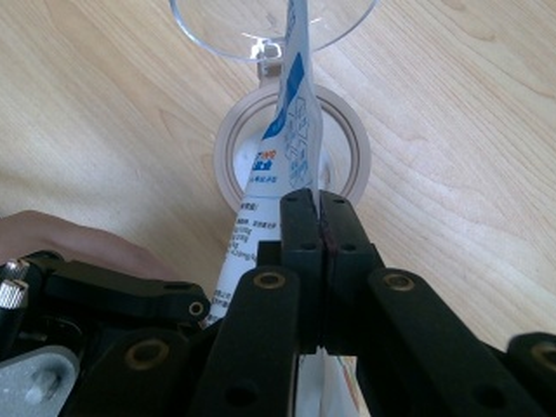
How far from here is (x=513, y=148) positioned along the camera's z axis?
28.6 centimetres

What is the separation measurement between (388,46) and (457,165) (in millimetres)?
106

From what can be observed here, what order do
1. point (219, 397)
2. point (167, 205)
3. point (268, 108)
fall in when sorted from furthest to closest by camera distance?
point (167, 205), point (268, 108), point (219, 397)

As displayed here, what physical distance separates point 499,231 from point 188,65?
267mm

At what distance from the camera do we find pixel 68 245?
16.1 centimetres

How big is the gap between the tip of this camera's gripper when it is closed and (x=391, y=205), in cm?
18.7

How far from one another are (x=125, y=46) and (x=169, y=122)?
0.067 m

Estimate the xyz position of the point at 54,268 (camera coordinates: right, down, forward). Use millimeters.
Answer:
(-73, 19, 123)

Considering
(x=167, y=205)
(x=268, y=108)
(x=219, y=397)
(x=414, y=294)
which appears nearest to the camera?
(x=219, y=397)

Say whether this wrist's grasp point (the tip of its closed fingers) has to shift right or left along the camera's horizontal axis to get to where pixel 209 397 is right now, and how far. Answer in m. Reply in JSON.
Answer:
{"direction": "left", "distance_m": 0.018}

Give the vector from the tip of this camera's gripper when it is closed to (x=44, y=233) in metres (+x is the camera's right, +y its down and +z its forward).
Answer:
(-0.107, 0.004, 0.046)

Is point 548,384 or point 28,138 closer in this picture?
point 548,384

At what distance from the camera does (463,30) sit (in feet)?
0.948

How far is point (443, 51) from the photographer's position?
0.288 meters

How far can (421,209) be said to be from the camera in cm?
28.3

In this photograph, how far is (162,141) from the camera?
28.1 centimetres

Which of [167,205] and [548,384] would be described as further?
[167,205]

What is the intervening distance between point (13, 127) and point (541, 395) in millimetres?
337

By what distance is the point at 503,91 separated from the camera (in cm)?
28.8

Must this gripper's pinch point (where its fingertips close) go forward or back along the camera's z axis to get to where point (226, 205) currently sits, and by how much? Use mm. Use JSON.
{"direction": "forward", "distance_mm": 168}

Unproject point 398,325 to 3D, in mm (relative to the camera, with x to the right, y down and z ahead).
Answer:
(20, 19, 61)

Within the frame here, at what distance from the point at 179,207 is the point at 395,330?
237mm

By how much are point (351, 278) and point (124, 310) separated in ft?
0.270

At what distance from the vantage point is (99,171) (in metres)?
0.280

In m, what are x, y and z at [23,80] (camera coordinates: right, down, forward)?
(-0.190, -0.095, 0.281)

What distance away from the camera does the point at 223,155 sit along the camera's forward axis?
0.189m

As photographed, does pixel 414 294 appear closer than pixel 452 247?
Yes
